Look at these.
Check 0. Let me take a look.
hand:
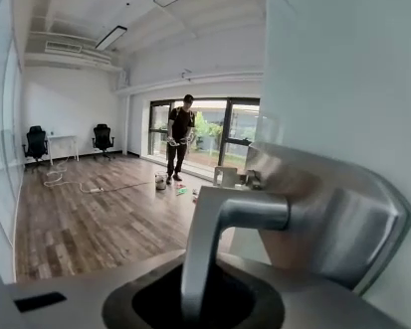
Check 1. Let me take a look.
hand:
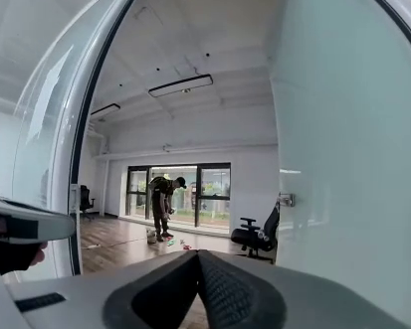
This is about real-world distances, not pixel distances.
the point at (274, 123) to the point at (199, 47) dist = 2.24 m.
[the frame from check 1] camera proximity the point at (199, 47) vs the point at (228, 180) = The point at (199, 47).
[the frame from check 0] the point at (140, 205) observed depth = 1.94 m.
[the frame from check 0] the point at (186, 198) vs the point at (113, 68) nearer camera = The point at (186, 198).
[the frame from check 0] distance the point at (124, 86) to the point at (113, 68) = 0.75 m.
